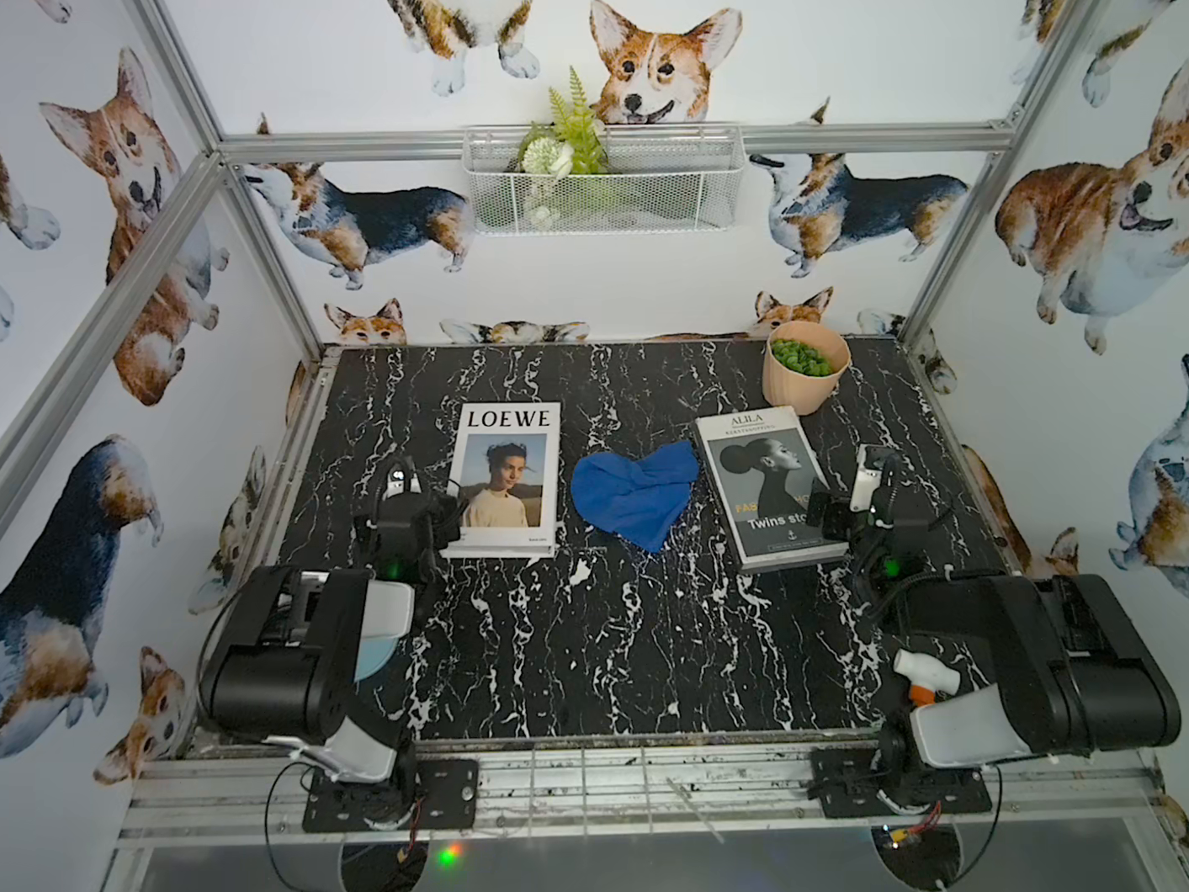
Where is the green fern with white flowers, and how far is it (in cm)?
(571, 145), 83.1 cm
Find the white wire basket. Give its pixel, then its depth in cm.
(692, 176), 85.6 cm
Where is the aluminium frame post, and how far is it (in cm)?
(1008, 133), 93.6 cm
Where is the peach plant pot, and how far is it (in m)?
(804, 363), 1.057 m
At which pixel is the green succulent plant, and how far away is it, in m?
(801, 357), 1.062 m
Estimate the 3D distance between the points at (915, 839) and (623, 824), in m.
0.355
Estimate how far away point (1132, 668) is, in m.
0.460
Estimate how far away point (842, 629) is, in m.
0.883
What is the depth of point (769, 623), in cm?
88.5
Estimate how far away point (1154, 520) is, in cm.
75.6
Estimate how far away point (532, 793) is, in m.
0.764
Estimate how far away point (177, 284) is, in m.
0.862
